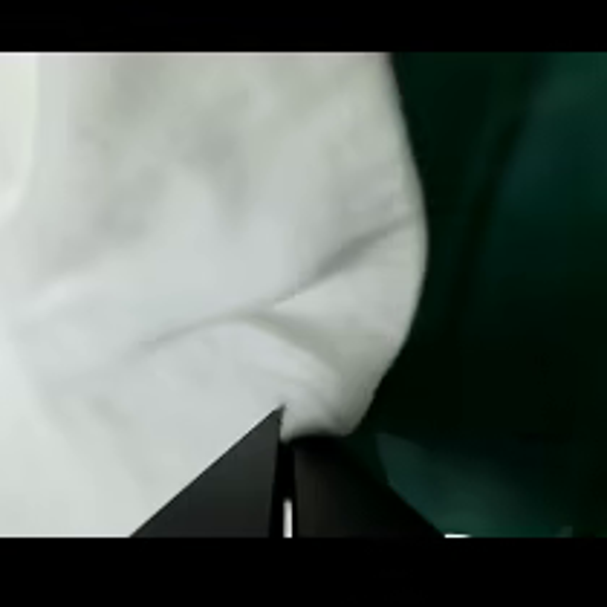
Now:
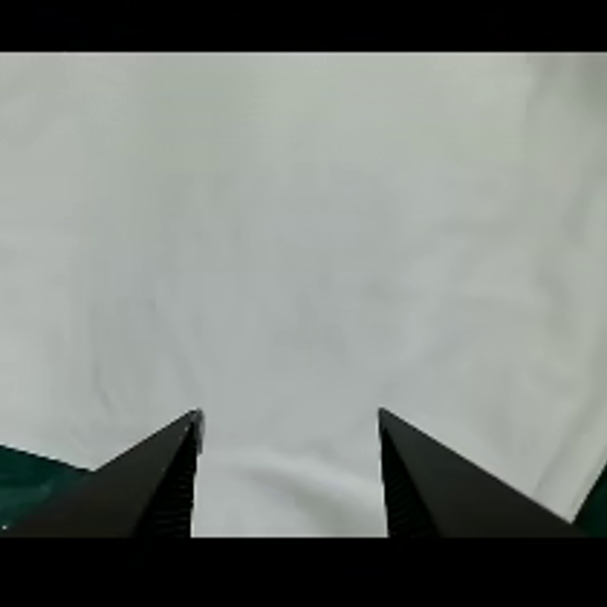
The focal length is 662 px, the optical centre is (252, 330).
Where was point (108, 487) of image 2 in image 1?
on the gripper
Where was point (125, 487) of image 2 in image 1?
on the gripper
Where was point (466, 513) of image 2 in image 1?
on the gripper
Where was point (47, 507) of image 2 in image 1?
on the gripper
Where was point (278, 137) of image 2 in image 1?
out of view
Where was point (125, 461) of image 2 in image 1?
on the gripper
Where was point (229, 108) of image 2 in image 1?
out of view
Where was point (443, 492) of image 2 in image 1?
on the gripper
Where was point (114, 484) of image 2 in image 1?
on the gripper
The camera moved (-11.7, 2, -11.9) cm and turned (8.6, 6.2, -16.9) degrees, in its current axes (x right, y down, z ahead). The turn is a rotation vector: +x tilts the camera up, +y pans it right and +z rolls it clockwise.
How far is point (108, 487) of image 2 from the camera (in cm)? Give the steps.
Same point in image 1: it moves with the camera, so can't triangulate
Depth ≈ 12.2 cm
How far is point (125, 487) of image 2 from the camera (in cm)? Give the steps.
Same point in image 1: it moves with the camera, so can't triangulate
Depth ≈ 12.2 cm
